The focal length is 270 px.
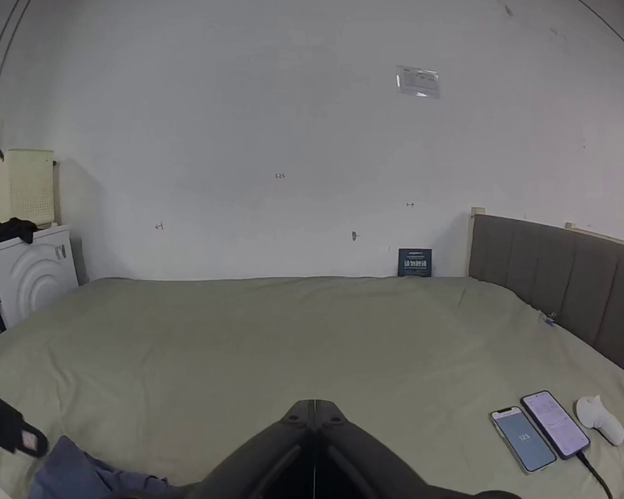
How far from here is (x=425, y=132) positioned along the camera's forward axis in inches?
45.29

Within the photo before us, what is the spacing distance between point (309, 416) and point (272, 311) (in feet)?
2.402

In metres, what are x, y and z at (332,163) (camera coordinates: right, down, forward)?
(0.090, -0.392, 1.183)

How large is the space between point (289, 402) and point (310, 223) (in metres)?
0.905

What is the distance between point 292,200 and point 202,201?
433mm

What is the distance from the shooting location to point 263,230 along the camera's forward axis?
4.040 feet

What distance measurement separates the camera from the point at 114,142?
1156 millimetres

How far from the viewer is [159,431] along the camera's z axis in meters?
0.313

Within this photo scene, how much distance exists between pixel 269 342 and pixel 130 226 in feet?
3.708

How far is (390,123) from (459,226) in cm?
60.7

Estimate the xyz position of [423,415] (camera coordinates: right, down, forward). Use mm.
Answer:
(188, 271, 361)

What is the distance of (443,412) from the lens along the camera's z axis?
1.179 ft

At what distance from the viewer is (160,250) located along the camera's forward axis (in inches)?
49.16

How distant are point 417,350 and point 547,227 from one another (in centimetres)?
62.5

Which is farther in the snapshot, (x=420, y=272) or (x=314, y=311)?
(x=420, y=272)

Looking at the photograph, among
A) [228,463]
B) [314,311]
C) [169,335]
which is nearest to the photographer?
[228,463]

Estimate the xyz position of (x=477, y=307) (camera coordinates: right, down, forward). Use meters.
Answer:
(0.529, 0.171, 0.735)

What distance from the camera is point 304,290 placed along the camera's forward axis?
1007 millimetres

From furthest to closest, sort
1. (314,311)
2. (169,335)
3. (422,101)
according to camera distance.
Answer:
1. (422,101)
2. (314,311)
3. (169,335)

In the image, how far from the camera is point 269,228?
123.0cm

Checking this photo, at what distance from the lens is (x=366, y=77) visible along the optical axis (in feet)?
3.640
